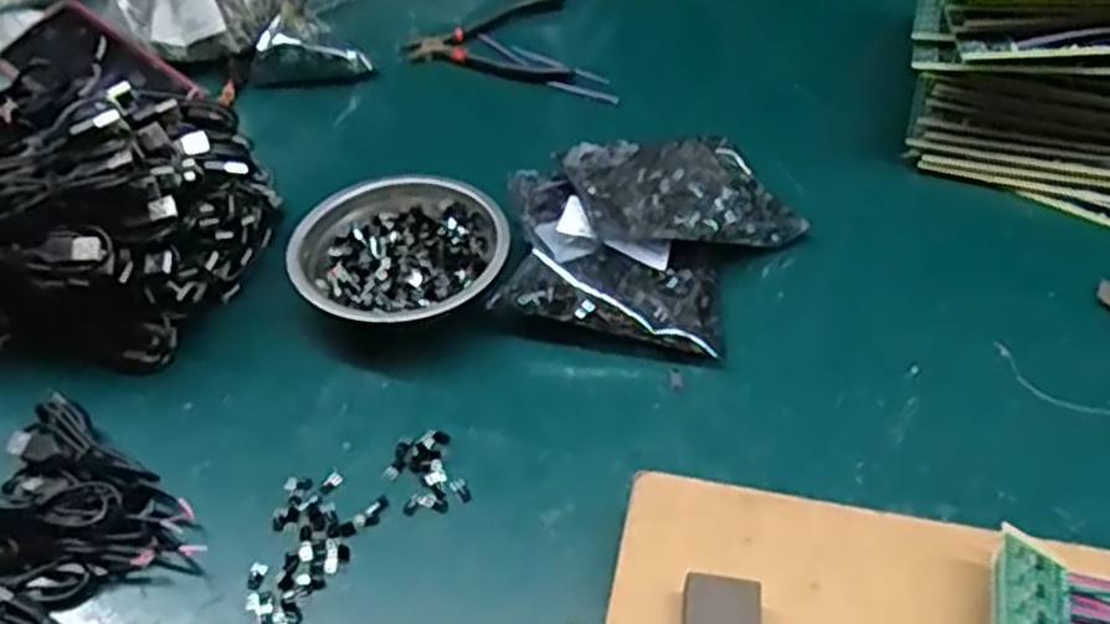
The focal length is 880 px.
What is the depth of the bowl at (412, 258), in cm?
54.7
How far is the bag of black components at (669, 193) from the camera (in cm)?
57.6
